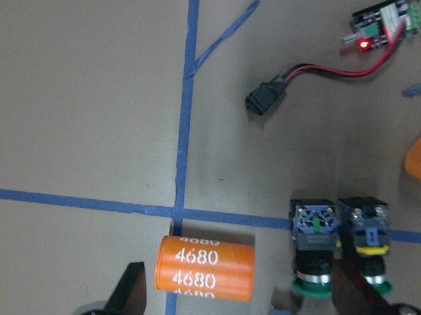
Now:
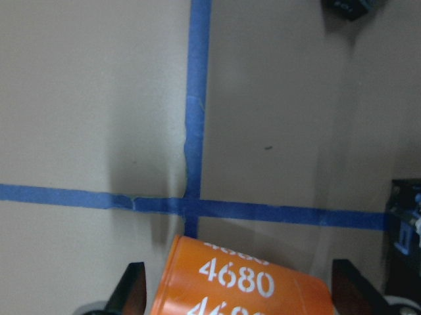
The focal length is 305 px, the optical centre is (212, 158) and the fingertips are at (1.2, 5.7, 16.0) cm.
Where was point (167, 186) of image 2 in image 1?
[165, 200]
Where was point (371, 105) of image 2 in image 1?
[274, 157]
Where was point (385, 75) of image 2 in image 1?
[280, 142]
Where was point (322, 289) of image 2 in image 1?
[248, 253]
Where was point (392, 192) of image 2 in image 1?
[290, 206]
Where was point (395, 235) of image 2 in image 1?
[291, 231]
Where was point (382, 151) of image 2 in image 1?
[283, 183]
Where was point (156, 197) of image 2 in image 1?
[158, 206]
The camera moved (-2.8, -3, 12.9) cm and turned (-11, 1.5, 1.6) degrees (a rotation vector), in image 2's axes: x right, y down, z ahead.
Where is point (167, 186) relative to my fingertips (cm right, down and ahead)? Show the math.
Match in image 1: (165, 200)
Lens distortion: small
Without the rotation = (165, 200) rotated by (11, -1.5, -1.6) degrees = (158, 143)
Disparity in y = 143 - 186 = -43 px
Pixels from centre = 143 - 158 = -15 px
Depth = (focal length * move down - pixels from centre * move ahead) / disparity = (305 * (-3) - (-15) * 12.9) / (-43) = (-915 - (-193.5)) / (-43) = -721.5 / (-43) = 16.8 cm
Right of the camera = (x - centre x) * depth / focal length = (167 - 212) * 16.8 / 305 = -2.5 cm
Down from the camera = (y - centre y) * depth / focal length = (186 - 158) * 16.8 / 305 = 1.5 cm
From the fingertips = (right, down, depth) - fingertips = (-2.5, 1.5, 16.8) - (1.2, 5.7, 16.0) = (-3.7, -4.2, 0.8) cm
Is that point where the fingertips would close? no
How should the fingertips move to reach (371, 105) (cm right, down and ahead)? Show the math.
Match in image 1: (274, 157)
Lens distortion: small
Without the rotation = (274, 157) rotated by (11, -1.5, -1.6) degrees = (266, 96)
Disparity in x = 266 - 371 = -105 px
Pixels from centre = 266 - 212 = 54 px
Depth = (focal length * move right - pixels from centre * move ahead) / disparity = (305 * (-2.8) - 54 * 12.9) / (-105) = (-854 - 696.6) / (-105) = -1550.6 / (-105) = 14.8 cm
Right of the camera = (x - centre x) * depth / focal length = (371 - 212) * 14.8 / 305 = 7.7 cm
Down from the camera = (y - centre y) * depth / focal length = (105 - 158) * 14.8 / 305 = -2.6 cm
From the fingertips = (right, down, depth) - fingertips = (7.7, -2.6, 14.8) - (1.2, 5.7, 16.0) = (6.5, -8.3, -1.2) cm
Is that point where the fingertips would close? no
